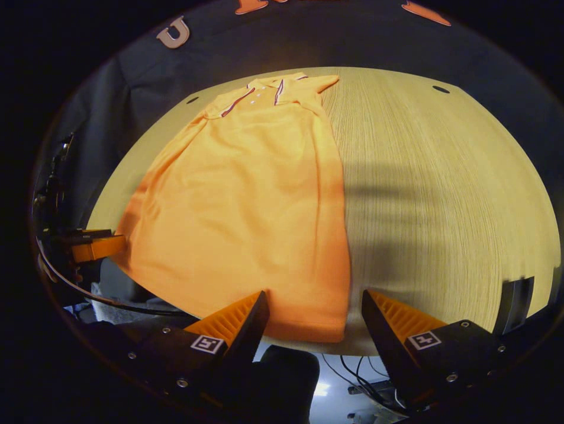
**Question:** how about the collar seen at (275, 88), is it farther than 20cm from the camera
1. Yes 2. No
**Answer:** 1. Yes

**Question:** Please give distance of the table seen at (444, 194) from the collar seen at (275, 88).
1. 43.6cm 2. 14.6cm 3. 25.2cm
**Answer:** 1. 43.6cm

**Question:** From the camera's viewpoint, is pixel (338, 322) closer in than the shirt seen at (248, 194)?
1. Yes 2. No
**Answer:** 1. Yes

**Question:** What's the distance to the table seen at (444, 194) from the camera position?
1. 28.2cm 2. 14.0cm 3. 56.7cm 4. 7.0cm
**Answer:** 2. 14.0cm

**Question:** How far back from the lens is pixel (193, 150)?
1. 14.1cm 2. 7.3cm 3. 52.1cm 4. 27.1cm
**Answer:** 4. 27.1cm

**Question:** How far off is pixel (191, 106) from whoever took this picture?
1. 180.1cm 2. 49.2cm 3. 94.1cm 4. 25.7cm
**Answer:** 2. 49.2cm

